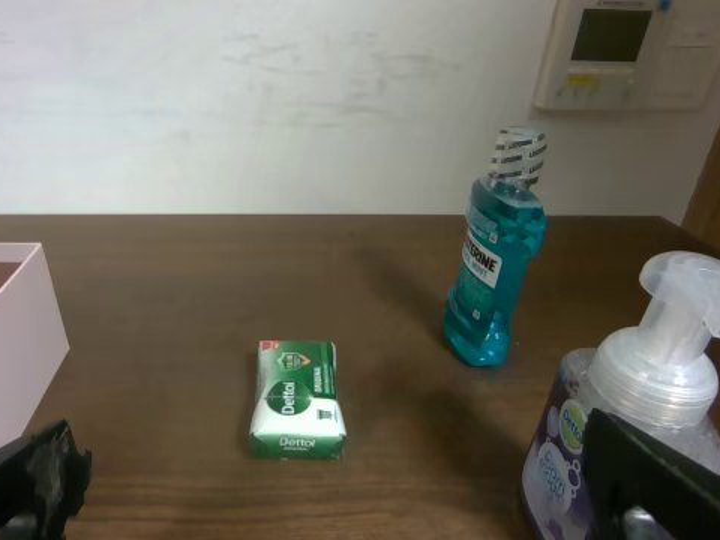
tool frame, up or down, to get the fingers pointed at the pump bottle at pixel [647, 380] down
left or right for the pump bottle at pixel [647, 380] right
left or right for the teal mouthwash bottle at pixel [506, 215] right
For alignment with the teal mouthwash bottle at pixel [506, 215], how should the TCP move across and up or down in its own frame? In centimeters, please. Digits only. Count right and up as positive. 13.0, -3.2
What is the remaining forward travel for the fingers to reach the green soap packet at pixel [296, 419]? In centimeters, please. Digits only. 15.4
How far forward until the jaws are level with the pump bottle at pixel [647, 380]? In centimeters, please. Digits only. 8.5
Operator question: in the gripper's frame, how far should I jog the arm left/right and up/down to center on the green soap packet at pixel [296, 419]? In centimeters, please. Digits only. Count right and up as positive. -1.0, -13.1
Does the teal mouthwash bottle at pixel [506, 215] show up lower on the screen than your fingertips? no
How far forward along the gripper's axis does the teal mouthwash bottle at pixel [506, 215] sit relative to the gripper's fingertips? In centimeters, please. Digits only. 24.2
